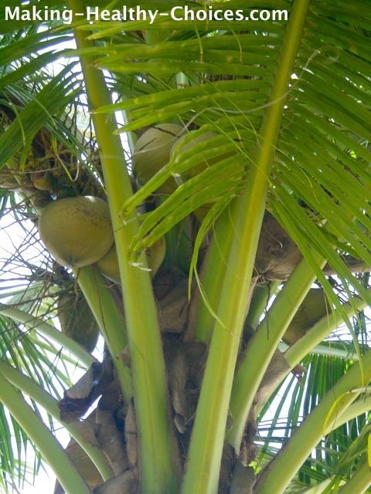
Roughly how far is the thick green stalk located at (134, 297) from the rounded coconut fruit located at (76, 230) in the actual scene? I need it in m.

0.25

Could you tell me whether the thick green stalk located at (134, 297) would fit into a gap 0.03 m wide?

No

How broad is the rounded coconut fruit located at (76, 230)? I need it in m.

0.21

Need depth of the thick green stalk located at (134, 297) from the camera. I need it in m.

3.06

